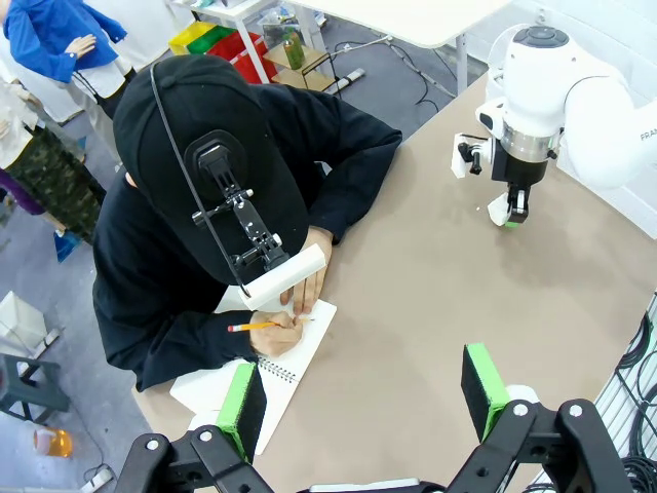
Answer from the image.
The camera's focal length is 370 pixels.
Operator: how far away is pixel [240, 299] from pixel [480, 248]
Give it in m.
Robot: 0.437
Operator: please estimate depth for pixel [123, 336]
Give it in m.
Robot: 0.573
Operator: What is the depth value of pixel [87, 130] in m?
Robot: 2.785
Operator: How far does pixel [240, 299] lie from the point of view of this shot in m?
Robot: 0.661
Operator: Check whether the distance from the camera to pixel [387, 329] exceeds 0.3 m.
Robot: Yes
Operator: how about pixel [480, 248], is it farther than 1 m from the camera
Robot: No
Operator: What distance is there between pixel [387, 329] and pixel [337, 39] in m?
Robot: 2.564
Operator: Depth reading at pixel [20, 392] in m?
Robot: 1.275
